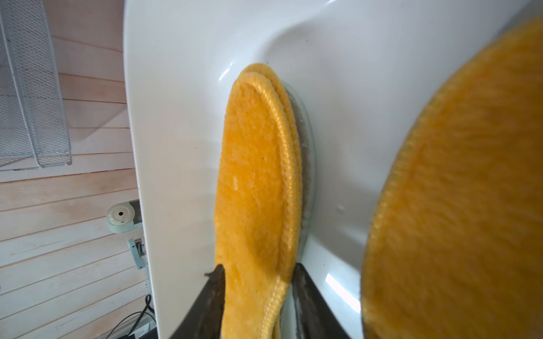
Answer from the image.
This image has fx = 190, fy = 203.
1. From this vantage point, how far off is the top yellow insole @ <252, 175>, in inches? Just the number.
4.0
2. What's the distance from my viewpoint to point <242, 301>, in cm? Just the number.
10.8
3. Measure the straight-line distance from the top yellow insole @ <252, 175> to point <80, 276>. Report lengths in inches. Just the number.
31.3
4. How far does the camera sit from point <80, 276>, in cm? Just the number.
58.5
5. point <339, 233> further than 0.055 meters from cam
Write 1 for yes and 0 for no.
1
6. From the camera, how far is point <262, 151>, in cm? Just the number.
9.6
